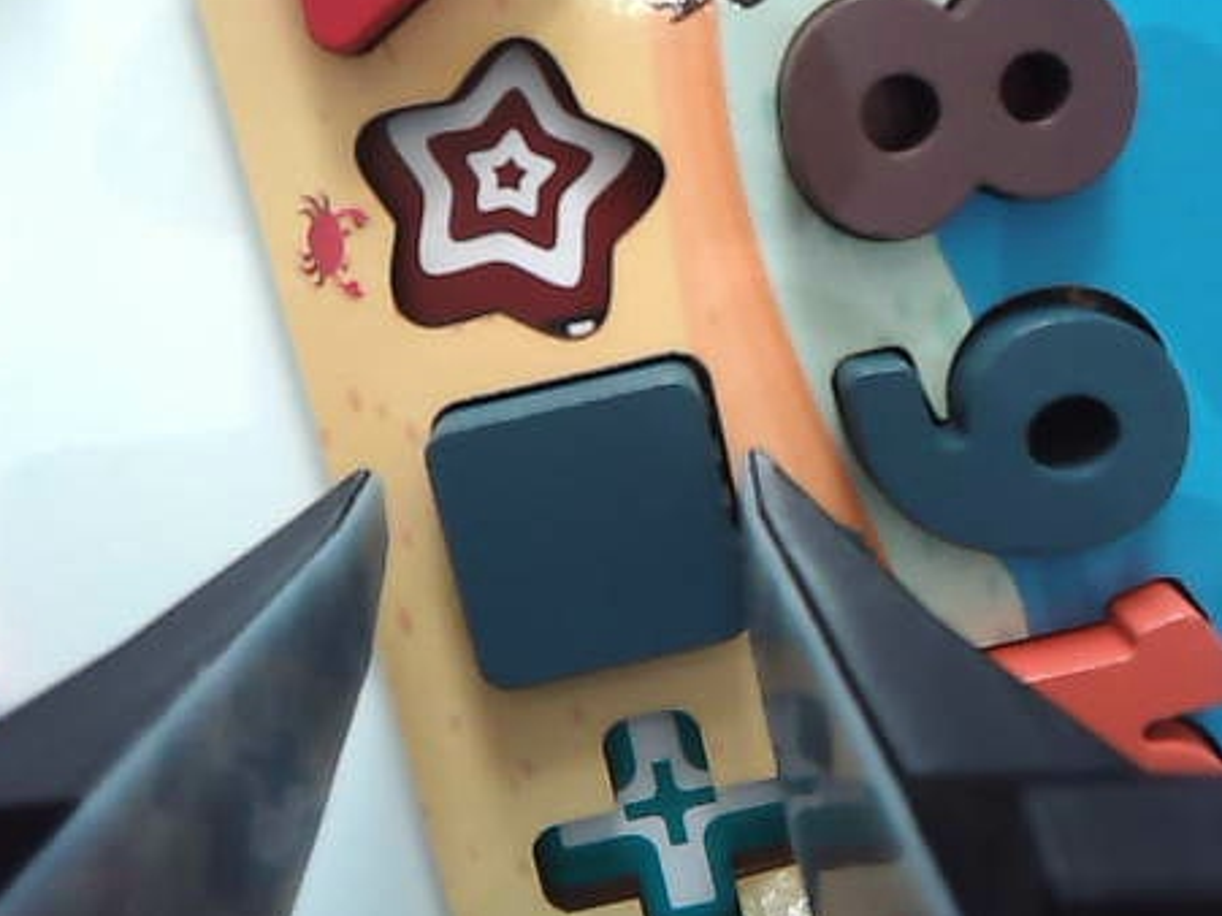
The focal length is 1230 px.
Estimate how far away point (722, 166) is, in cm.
14.0
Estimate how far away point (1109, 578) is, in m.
0.148
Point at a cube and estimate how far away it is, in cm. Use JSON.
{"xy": [583, 516], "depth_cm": 13.9}
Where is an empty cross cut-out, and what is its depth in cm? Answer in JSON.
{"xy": [673, 825], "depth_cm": 15.7}
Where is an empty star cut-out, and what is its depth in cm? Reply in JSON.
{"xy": [513, 188], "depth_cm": 14.4}
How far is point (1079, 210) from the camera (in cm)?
14.1
